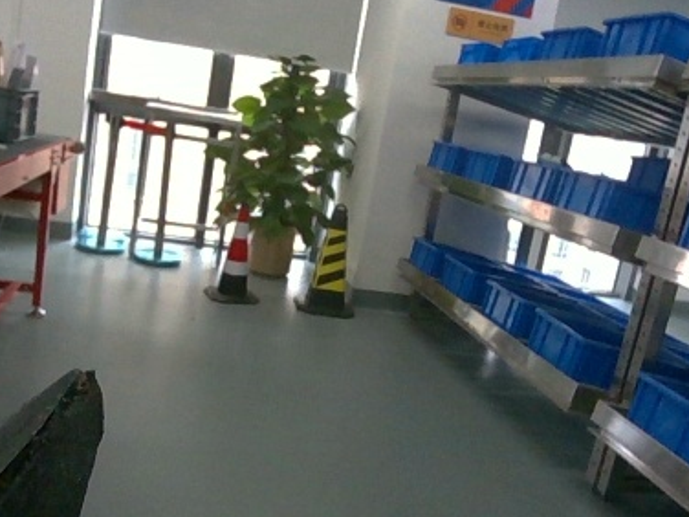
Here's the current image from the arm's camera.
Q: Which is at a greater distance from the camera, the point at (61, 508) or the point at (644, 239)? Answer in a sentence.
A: The farther one is the point at (644, 239).
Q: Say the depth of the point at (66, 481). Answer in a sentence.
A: The camera is 8.8 centimetres from the point at (66, 481).
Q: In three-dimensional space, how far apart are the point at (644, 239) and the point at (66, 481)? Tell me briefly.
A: Straight line: 244.4 centimetres.
